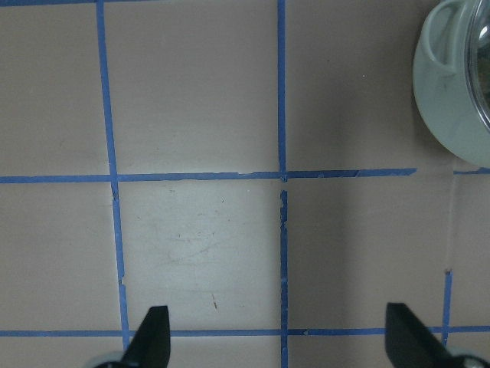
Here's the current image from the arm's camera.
The side-to-side move that centers the gripper on the lid seen at 478,50 is twenty-two centimetres right.
To line up on the lid seen at 478,50, the camera view shows the gripper should go up.
Measured along the approach axis, the fingertips are short of the lid seen at 478,50 by twenty-two centimetres.
